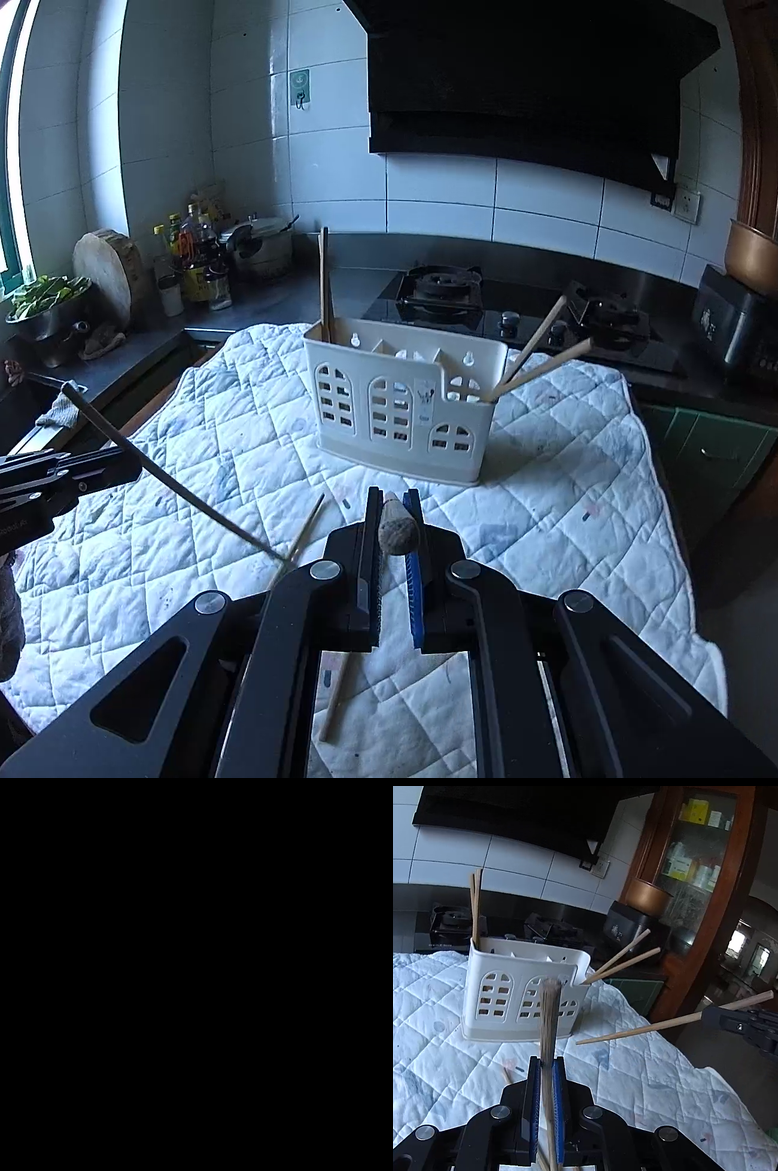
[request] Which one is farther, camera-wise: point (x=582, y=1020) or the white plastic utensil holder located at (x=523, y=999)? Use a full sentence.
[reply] Out of point (x=582, y=1020) and the white plastic utensil holder located at (x=523, y=999), the one further from the camera is point (x=582, y=1020).
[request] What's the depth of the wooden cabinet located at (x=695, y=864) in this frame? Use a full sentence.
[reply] The distance between the lens and the wooden cabinet located at (x=695, y=864) is 115.6 centimetres.
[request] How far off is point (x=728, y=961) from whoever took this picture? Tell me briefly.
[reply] Looking through the camera, point (x=728, y=961) is about 511.8 centimetres away.
